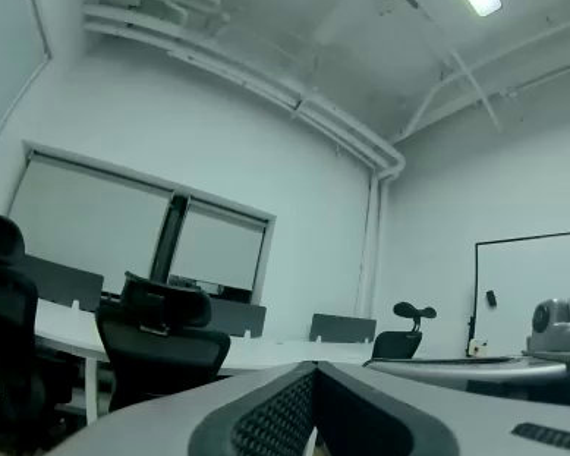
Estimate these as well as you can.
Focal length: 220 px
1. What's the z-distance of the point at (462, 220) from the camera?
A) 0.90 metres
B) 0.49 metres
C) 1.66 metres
C
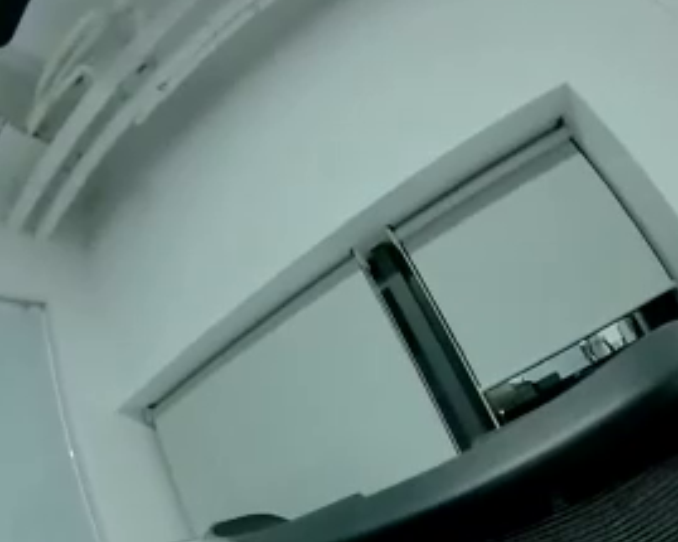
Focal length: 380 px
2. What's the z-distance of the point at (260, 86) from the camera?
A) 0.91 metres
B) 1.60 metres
B
